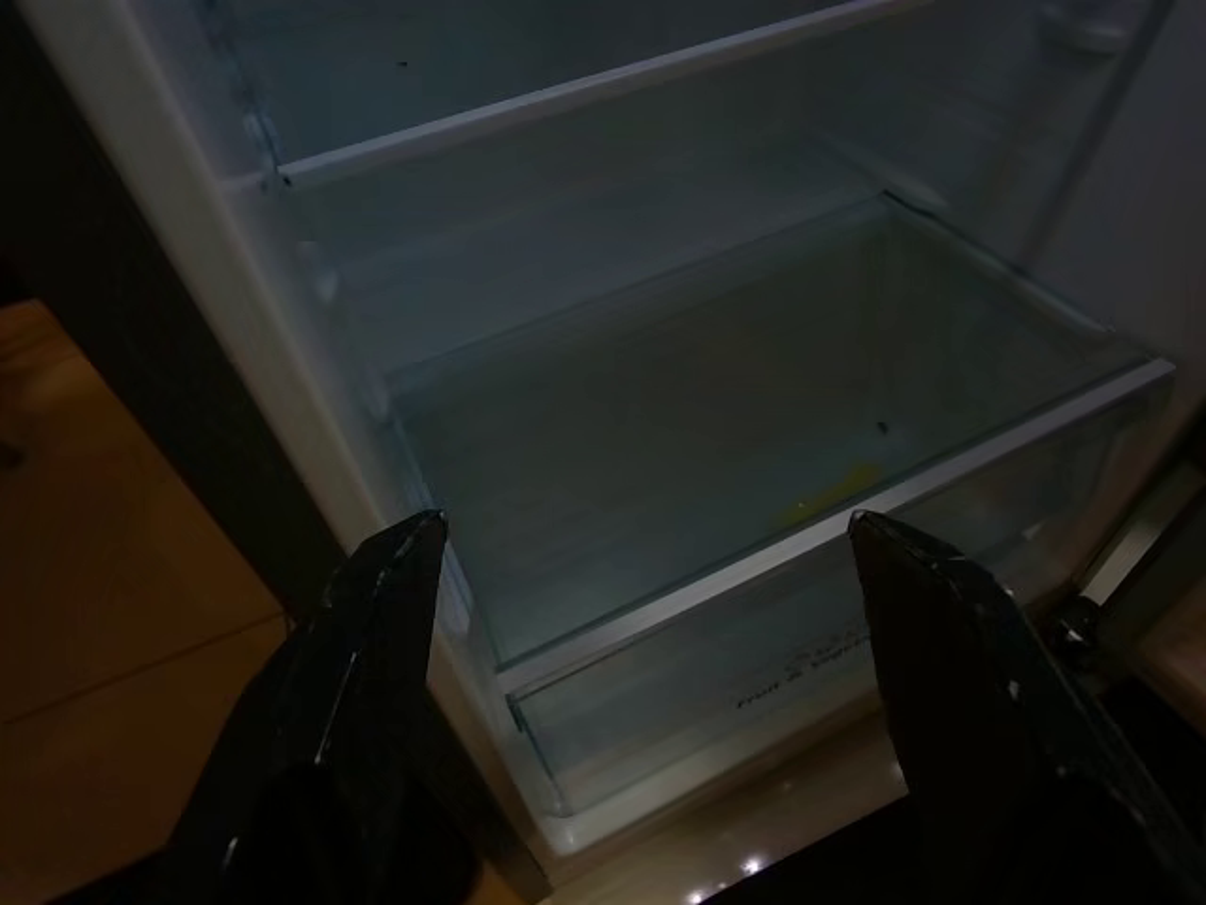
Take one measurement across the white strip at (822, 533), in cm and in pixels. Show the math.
Real size ≈ 39.4 cm
Edge pixels: (501, 688), (1172, 366)
Size in the image = sqrt((1172 - 501)^2 + (688 - 366)^2) = 744 px
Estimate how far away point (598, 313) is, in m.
0.532
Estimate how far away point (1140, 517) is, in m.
0.488
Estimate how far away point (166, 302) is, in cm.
16.5
